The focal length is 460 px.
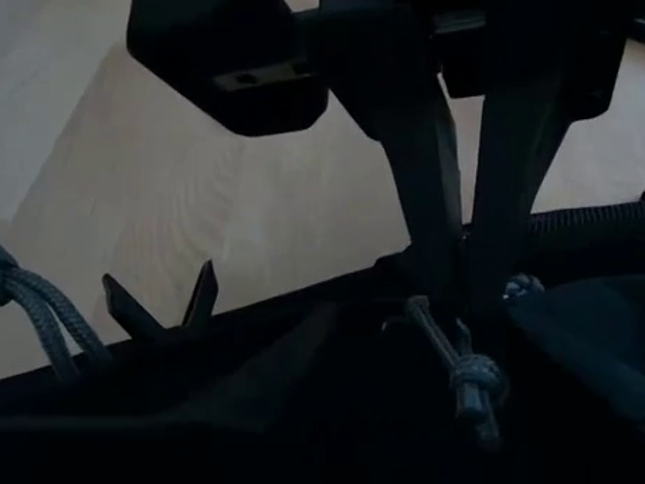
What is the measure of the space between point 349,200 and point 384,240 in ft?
0.10

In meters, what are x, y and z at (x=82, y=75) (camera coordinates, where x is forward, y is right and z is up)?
(0.266, -0.129, 0.090)

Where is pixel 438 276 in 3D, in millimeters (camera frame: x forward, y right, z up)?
(116, 30, -9)

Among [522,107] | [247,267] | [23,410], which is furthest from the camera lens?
[247,267]

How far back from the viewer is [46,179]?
0.739 ft

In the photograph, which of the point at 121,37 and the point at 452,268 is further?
the point at 121,37

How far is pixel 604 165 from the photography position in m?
0.34

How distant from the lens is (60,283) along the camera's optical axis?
20.0 cm

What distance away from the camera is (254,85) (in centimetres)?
15.1

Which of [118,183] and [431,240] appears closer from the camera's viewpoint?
[431,240]

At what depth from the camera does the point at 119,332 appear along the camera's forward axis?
0.632 feet

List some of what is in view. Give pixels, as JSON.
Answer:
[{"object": "knotted zipper pull cord", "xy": [462, 372]}]

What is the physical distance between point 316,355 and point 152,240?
0.526ft

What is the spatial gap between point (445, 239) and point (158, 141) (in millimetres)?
187

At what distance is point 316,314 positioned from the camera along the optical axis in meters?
0.10

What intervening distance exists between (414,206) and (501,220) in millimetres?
23

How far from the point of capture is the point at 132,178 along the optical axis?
236mm

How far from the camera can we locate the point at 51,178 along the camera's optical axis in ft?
0.74
